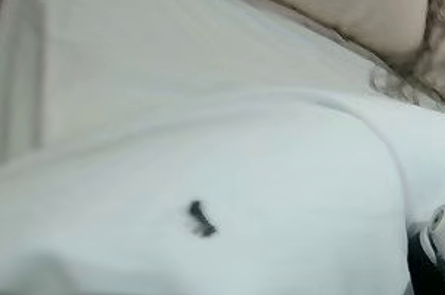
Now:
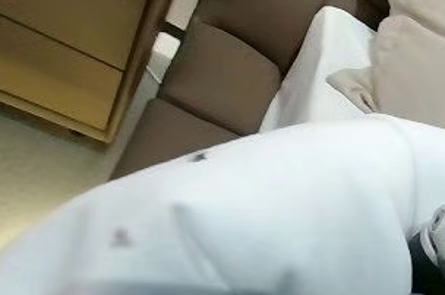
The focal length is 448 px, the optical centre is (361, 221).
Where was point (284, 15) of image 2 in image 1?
out of view
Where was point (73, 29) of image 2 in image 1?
out of view
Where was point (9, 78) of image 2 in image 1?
out of view
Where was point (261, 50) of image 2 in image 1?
out of view
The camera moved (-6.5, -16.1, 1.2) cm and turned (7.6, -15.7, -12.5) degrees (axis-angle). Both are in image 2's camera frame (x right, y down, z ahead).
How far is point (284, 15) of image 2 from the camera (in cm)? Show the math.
In image 1: out of view, so can't triangulate
Depth ≈ 82.8 cm
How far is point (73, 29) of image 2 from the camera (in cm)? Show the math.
In image 1: out of view, so can't triangulate
Depth ≈ 61.8 cm
